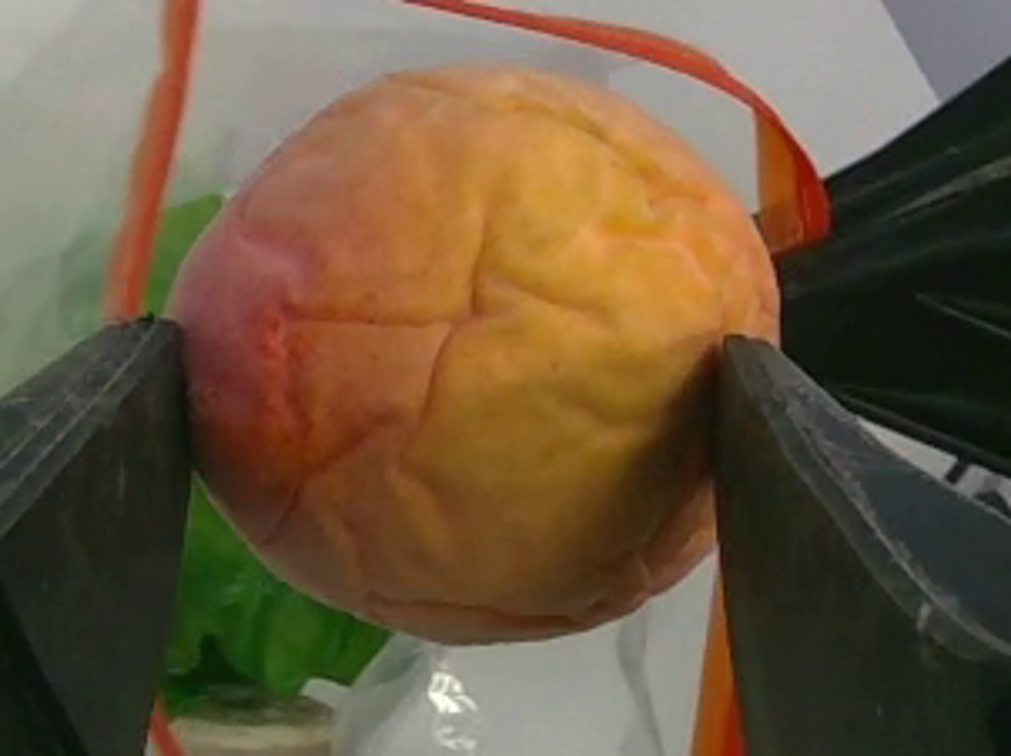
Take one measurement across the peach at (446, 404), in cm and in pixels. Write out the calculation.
Physical size ≈ 5.8 cm
Endpoints: (379, 625), (548, 74)
Size in pixels = √((548 - 379)² + (625 - 74)²) = 576 px
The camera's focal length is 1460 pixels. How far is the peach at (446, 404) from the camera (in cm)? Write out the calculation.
Distance from the camera = focal length × physical size / size in pixels = 1460 × 5.8 / 576 = 14.7 cm
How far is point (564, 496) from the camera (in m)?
0.14
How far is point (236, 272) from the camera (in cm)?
14.3
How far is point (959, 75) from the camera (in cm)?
84.6
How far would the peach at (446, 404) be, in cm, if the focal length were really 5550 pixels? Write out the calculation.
Distance from the camera = focal length × physical size / size in pixels = 5550 × 5.8 / 576 = 55.9 cm
